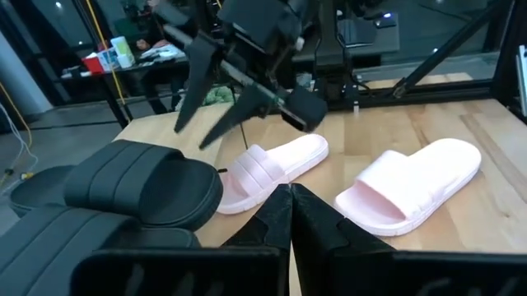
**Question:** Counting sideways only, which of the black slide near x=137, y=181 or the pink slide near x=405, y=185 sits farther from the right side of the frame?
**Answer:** the black slide

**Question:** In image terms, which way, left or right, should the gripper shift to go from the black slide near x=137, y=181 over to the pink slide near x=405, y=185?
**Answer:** right

